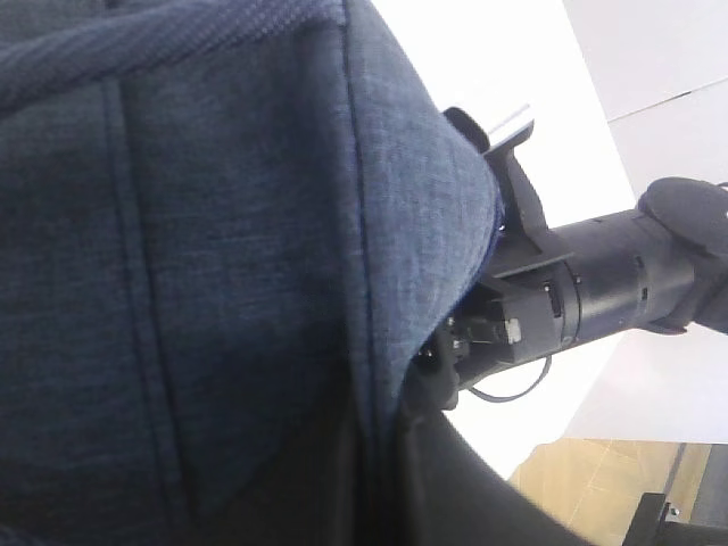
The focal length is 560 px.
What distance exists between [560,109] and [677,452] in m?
1.608

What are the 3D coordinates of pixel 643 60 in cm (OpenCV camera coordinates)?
(38.3, -26.6, 77.5)

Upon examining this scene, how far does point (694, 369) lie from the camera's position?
93.8cm

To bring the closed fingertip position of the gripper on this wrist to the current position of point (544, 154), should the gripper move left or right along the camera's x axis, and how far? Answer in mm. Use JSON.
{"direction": "right", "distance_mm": 201}

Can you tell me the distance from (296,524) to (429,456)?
0.024 metres

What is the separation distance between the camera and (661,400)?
1027 millimetres

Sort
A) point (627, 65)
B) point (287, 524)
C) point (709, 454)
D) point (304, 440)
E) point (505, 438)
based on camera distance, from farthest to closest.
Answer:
1. point (709, 454)
2. point (627, 65)
3. point (505, 438)
4. point (304, 440)
5. point (287, 524)

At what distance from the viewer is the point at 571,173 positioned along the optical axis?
0.672 meters

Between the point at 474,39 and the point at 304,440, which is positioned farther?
the point at 474,39

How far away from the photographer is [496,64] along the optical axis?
1.945 ft

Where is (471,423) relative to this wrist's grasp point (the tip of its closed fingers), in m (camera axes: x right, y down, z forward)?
(0.094, 0.117, 0.386)

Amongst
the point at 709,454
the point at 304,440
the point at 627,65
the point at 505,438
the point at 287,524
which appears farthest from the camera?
the point at 709,454

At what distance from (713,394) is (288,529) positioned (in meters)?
1.087

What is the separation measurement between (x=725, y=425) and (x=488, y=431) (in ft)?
2.293

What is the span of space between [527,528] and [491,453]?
1.604 ft

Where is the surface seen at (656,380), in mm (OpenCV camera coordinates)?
(519, 224, 1002)

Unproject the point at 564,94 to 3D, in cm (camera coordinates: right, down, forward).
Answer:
(24.3, -19.3, 68.3)

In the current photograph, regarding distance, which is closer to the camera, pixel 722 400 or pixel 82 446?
pixel 82 446

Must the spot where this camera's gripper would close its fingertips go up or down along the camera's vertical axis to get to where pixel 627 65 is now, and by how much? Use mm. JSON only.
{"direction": "up", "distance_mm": 300}

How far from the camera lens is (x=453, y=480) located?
75 millimetres

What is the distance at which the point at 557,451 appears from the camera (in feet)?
4.556

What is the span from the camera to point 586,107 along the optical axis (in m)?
0.718

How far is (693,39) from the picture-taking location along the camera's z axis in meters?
0.727

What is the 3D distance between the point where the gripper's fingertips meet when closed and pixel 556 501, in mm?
1438

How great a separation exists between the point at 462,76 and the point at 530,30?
0.158 metres

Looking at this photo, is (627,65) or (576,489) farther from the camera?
(576,489)

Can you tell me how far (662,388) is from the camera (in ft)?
3.303
